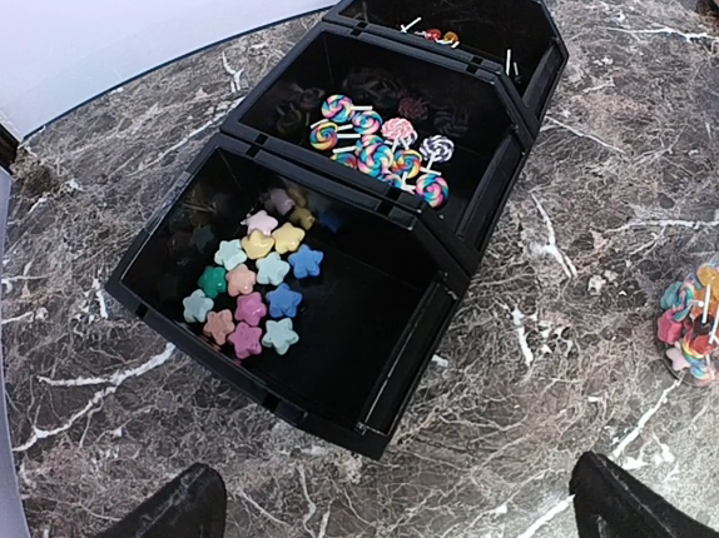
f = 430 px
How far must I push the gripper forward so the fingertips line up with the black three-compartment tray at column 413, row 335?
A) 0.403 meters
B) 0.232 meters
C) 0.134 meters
C

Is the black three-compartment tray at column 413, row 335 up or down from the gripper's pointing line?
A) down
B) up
A

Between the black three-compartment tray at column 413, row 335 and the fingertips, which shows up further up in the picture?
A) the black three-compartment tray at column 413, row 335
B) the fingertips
A

